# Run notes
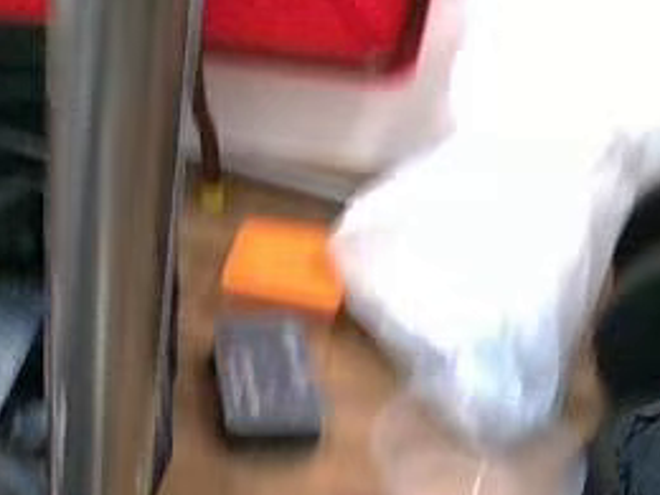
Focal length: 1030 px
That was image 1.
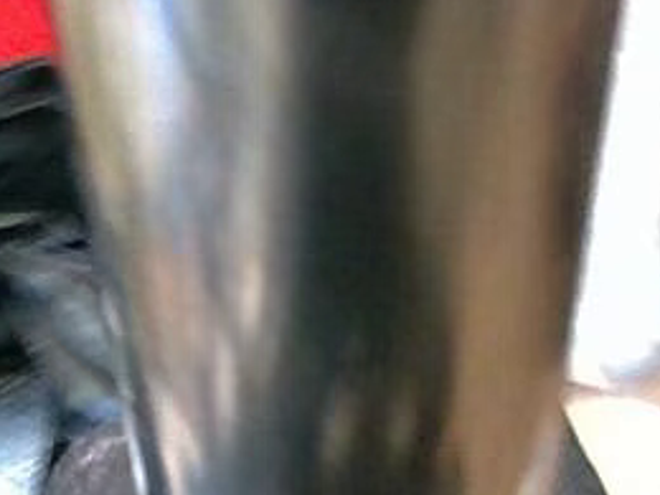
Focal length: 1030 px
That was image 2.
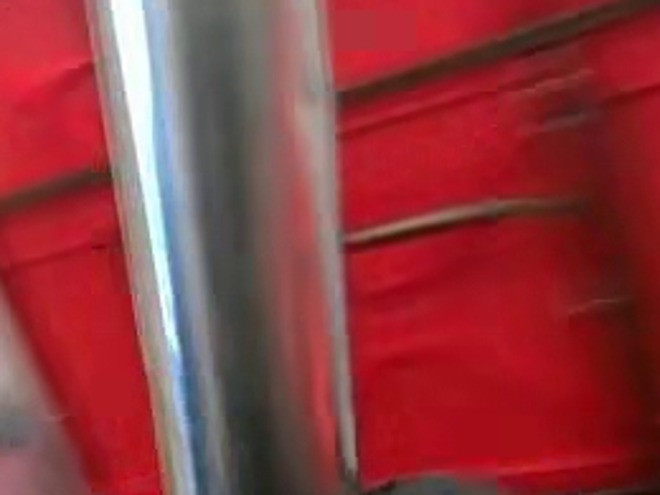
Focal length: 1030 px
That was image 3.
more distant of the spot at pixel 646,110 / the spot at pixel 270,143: the spot at pixel 646,110
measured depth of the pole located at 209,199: 7.9 cm
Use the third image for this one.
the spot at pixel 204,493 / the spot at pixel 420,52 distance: 85.6 cm
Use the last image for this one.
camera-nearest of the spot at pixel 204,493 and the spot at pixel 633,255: the spot at pixel 204,493
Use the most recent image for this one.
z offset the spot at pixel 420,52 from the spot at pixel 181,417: 83.3 cm
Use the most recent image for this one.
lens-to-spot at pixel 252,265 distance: 7.9 cm
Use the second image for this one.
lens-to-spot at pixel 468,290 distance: 5.7 cm
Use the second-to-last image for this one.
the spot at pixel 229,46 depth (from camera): 5.3 cm
